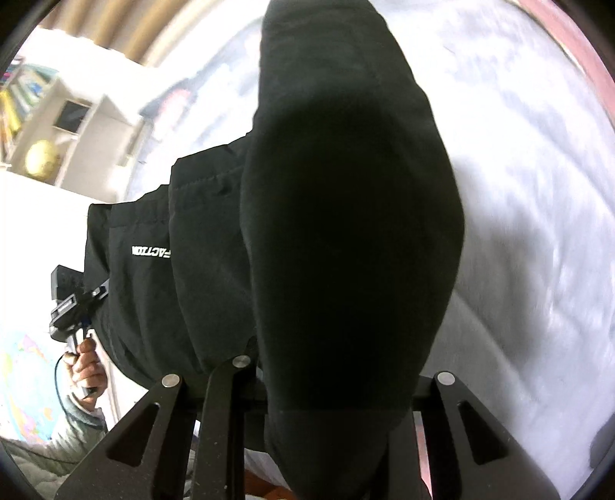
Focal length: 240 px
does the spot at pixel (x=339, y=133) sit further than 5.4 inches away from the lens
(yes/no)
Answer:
no
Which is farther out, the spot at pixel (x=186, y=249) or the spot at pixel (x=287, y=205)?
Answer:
spot at pixel (x=186, y=249)
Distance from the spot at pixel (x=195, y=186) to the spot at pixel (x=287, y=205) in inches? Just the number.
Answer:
5.5
